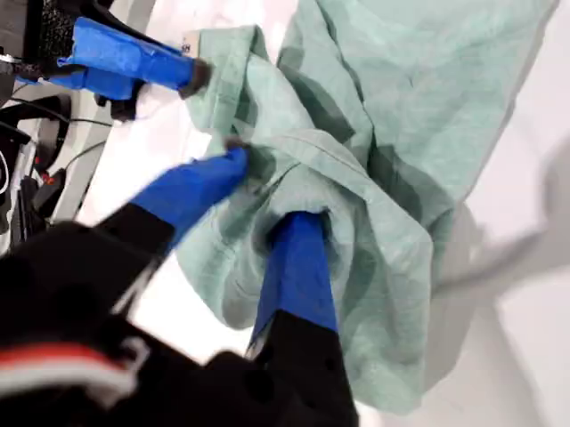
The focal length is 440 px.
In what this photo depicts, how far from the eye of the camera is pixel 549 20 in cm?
18.2

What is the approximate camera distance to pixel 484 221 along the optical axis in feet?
0.613

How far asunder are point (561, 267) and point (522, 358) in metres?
0.038

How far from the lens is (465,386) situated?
18.1 centimetres

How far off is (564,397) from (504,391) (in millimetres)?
21

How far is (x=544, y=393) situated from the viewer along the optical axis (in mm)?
162

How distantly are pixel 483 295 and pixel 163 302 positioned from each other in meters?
0.274

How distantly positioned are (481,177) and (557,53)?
56 mm

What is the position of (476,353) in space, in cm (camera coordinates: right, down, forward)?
(8.0, 5.8, 18.1)

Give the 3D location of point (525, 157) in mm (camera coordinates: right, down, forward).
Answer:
(99, -23, 180)

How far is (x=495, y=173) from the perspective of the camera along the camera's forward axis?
0.186 meters

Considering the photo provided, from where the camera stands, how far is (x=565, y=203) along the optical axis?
167 mm

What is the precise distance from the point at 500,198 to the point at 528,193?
10mm

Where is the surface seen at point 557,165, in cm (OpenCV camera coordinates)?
(10.7, -1.9, 17.1)

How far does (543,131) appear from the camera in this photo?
6.95 inches

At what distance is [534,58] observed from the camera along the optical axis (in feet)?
0.589

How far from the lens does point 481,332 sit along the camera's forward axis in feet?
0.594

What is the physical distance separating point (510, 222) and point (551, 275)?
0.99 inches
